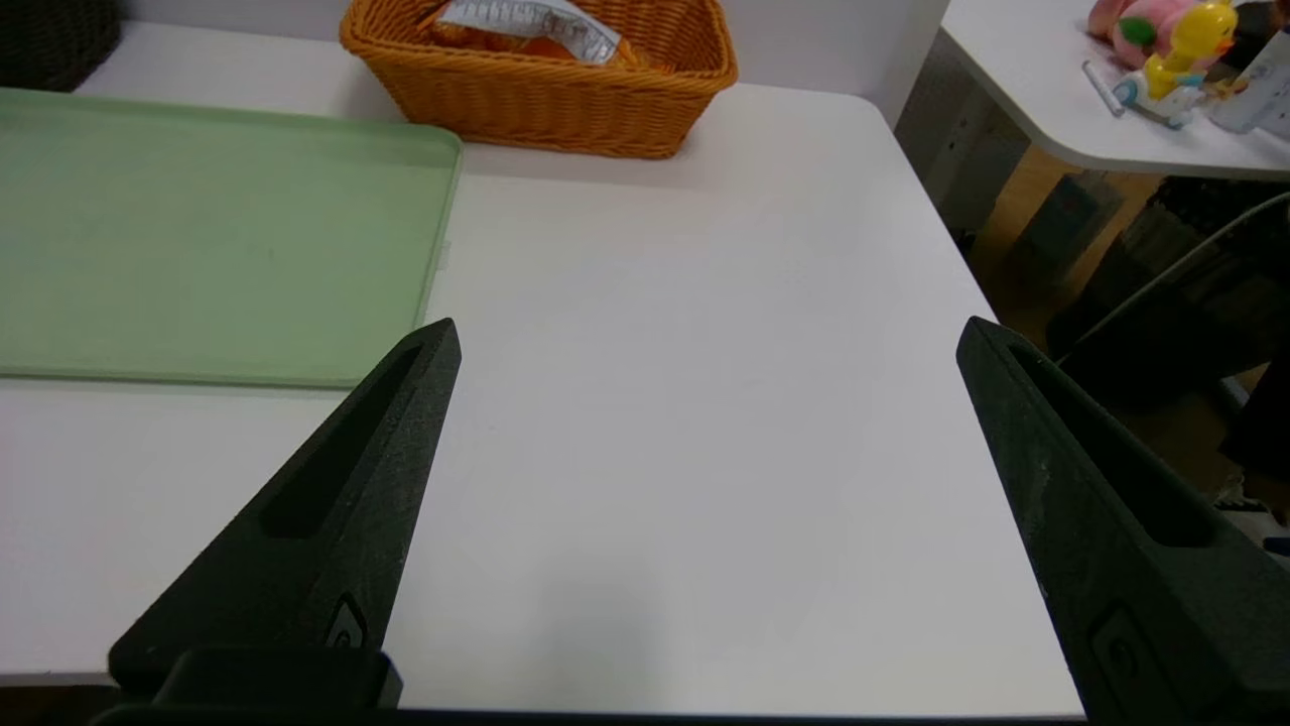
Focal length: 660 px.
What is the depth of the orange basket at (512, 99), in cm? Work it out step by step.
Real span ≈ 26.3 cm
Edge pixels: (379, 79), (735, 79)
Span in the image = 735 - 379 = 356 px
Depth = focal length * real span / span in the image = 660 * 26.3 / 356 = 48.8 cm
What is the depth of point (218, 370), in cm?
35.8
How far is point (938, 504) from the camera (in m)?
0.366
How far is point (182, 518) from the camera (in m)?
0.304
